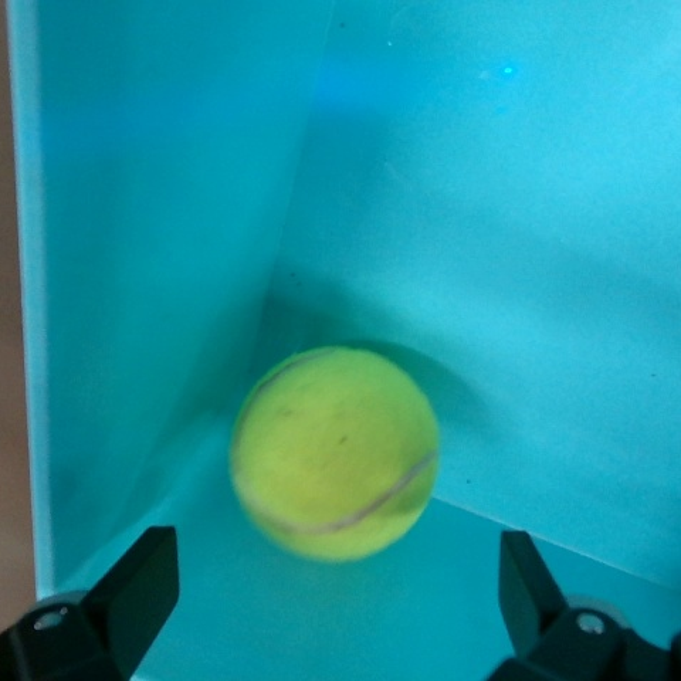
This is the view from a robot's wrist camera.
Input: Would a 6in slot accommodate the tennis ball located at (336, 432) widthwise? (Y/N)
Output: Y
